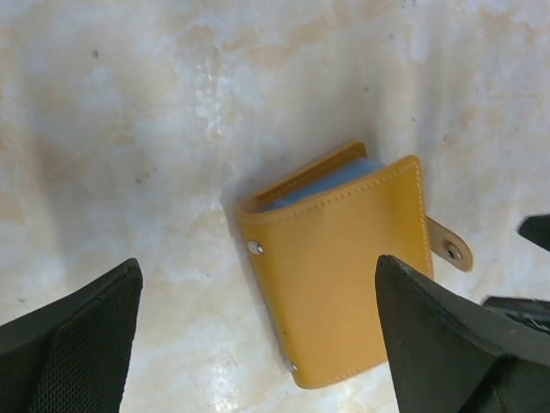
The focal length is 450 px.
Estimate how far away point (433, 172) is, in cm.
24.4
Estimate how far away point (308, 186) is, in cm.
20.2
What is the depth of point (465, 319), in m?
0.092
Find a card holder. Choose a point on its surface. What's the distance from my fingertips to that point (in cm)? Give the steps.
Where the fingertips would meet: pixel (261, 267), depth ≈ 14.9 cm
Card holder: pixel (317, 240), depth ≈ 18.7 cm
Forward = object depth − fingertip depth = 18.7 − 14.9 = 3.8 cm
Right of the fingertips ≈ 2.3 cm
Down from the fingertips ≈ -0.6 cm
Total distance = √(forward² + right² + down²) = √(3.8² + 2.3² + (-0.6)²) = 4.5 cm
